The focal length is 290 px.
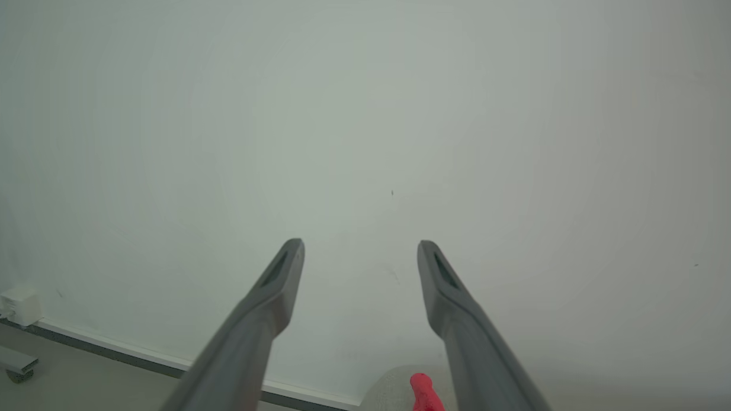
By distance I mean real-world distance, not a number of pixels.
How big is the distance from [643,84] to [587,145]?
10.8 cm

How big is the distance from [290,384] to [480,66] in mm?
790

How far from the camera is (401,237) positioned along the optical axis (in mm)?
544

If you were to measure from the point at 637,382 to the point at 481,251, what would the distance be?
426 mm

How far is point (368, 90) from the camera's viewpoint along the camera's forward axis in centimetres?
49.7

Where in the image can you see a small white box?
(20, 303)

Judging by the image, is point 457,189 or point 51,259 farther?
point 51,259

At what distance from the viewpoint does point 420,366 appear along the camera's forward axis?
1.913ft

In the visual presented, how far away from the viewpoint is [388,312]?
23.08 inches

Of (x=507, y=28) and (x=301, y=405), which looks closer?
(x=507, y=28)

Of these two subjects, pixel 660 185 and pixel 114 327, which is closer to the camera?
pixel 660 185

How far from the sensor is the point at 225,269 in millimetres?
629

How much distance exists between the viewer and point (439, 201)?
20.34 inches

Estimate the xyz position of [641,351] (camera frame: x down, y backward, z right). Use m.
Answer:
(0.277, -0.504, 0.529)

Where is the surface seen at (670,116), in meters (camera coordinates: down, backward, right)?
(-0.134, -0.419, 0.455)

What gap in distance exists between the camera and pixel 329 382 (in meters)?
0.657

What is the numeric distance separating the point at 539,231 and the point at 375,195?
0.296 meters

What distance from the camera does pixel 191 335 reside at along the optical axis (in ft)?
2.278
